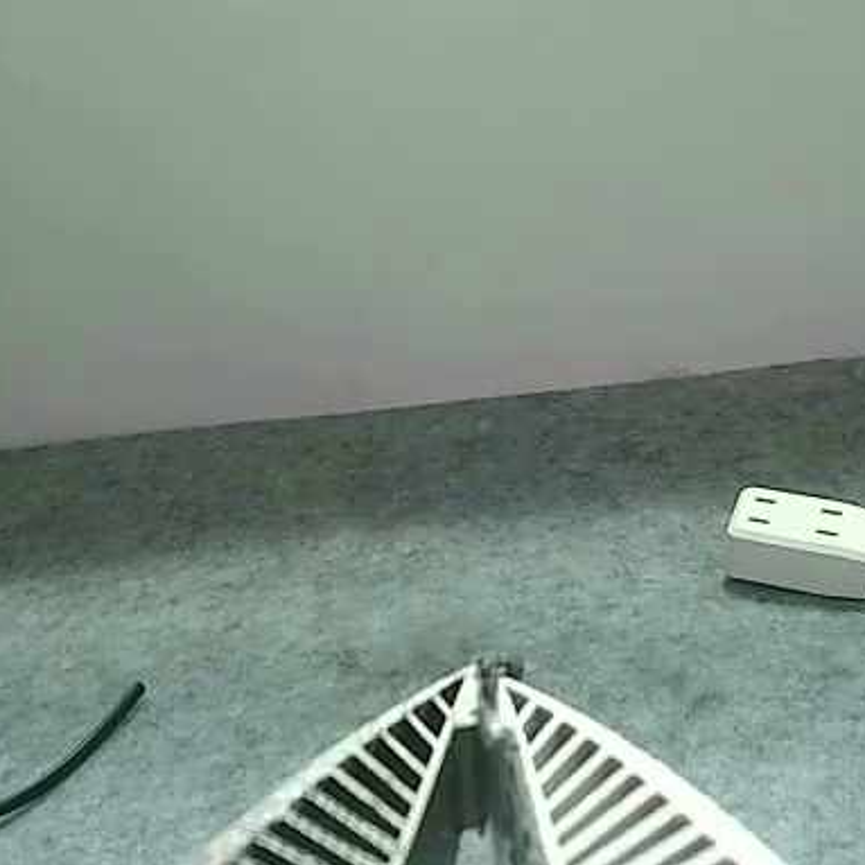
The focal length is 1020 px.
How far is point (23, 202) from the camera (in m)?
0.427
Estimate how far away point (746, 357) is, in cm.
46.2
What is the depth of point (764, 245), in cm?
43.2
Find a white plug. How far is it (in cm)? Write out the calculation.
Location: (791, 540)
Edge pixels: (808, 592), (825, 499)
Size in pixels = sqrt((825 - 808)^2 + (592 - 499)^2) = 95 px
Real size: about 3.2 cm
Depth = focal length * real size / size in pixels = 1020 * 3.2 / 95 = 34.4 cm
